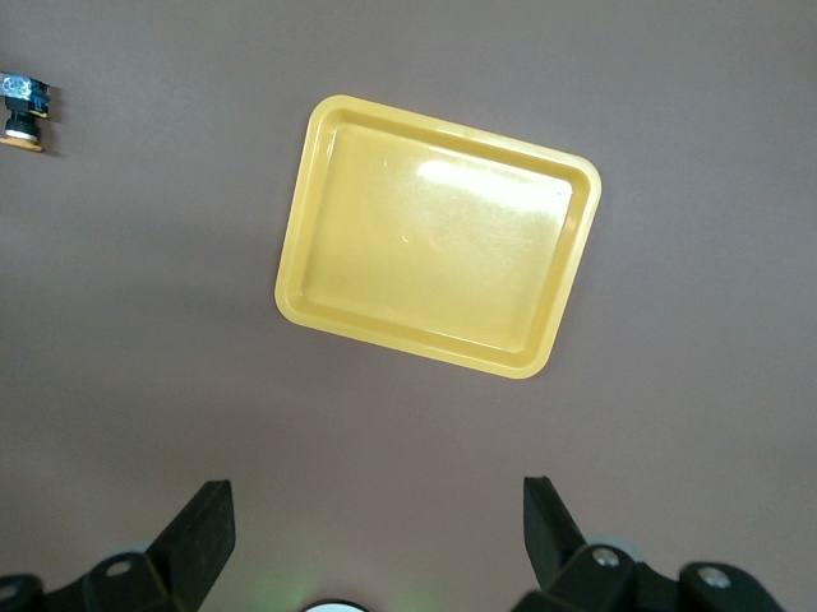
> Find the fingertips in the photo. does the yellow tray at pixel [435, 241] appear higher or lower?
higher
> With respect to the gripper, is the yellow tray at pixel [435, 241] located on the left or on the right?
right
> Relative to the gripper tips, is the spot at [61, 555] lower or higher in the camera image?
lower
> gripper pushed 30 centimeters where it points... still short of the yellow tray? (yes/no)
yes
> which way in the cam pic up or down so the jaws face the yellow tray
up
